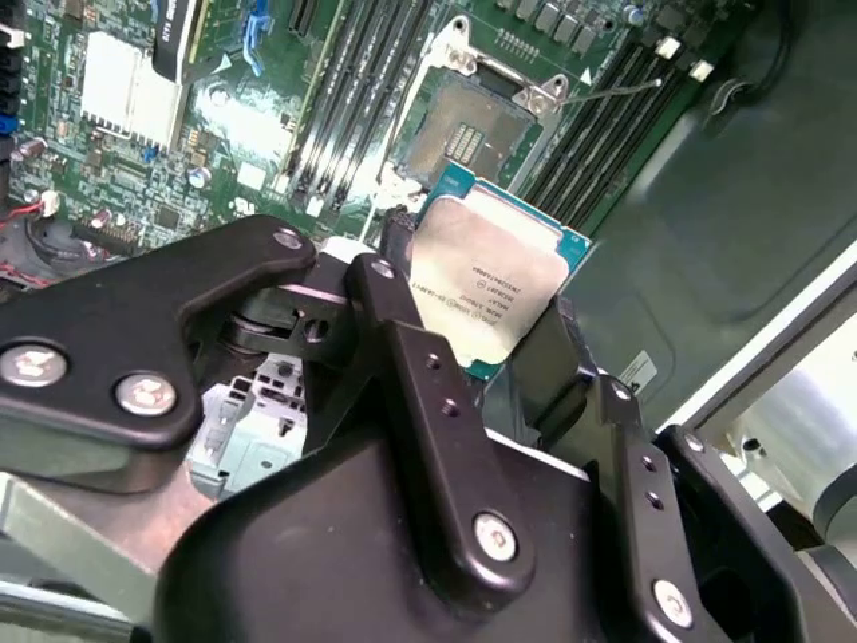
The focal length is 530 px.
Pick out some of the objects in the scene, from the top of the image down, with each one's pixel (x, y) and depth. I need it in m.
1. black memory slot: [410, 39], 0.250 m
2. black memory slot: [383, 39], 0.250 m
3. white plastic part: [667, 47], 0.232 m
4. black memory slot: [638, 68], 0.251 m
5. white plastic part: [699, 71], 0.237 m
6. black memory slot: [675, 81], 0.255 m
7. green motherboard: [326, 117], 0.269 m
8. metal CPU socket: [466, 125], 0.270 m
9. black memory slot: [612, 135], 0.270 m
10. black memory slot: [559, 158], 0.278 m
11. black memory slot: [301, 161], 0.282 m
12. white plastic part: [50, 200], 0.291 m

